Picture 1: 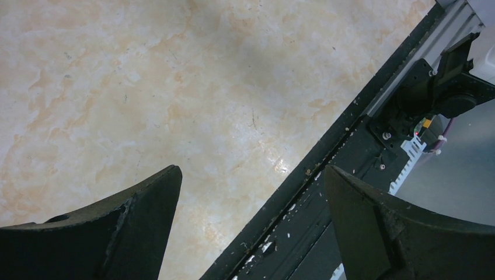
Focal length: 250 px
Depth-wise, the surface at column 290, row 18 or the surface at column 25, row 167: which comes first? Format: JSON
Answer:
{"result": "surface at column 25, row 167"}
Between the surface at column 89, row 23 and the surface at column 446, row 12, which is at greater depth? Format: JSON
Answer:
{"result": "surface at column 446, row 12"}
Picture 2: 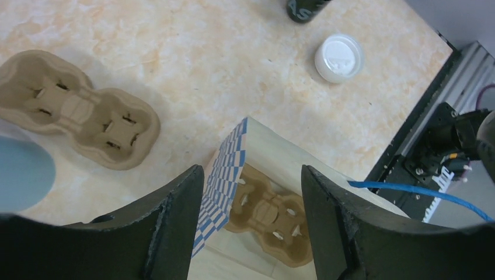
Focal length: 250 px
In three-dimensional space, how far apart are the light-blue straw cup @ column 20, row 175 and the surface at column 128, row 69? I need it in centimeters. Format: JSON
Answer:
{"result_cm": 22.3}
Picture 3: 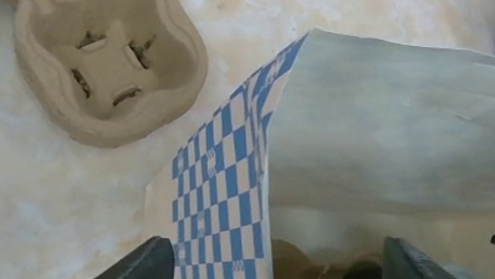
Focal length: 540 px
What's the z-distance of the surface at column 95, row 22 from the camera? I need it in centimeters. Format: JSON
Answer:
{"result_cm": 36.9}
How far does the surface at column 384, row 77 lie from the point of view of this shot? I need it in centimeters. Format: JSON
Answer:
{"result_cm": 16.8}
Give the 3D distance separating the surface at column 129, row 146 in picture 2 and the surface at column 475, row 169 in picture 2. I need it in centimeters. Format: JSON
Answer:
{"result_cm": 72.6}
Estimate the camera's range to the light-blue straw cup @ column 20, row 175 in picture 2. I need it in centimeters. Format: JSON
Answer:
{"result_cm": 31.4}
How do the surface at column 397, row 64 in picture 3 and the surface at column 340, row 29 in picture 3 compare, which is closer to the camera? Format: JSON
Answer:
{"result": "surface at column 397, row 64 in picture 3"}
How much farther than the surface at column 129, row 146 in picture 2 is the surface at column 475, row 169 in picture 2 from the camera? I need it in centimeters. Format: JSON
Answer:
{"result_cm": 18.1}
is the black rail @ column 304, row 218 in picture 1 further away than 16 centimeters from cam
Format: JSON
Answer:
{"result": true}
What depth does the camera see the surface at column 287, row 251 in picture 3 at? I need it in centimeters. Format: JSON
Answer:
{"result_cm": 37.3}
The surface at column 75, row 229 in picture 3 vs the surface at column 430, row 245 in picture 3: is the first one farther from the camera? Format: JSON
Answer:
{"result": false}
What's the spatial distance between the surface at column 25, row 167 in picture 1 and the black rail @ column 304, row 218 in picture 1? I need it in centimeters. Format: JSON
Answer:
{"result_cm": 35.5}
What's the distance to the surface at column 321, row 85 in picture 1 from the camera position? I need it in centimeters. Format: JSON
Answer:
{"result_cm": 41.1}
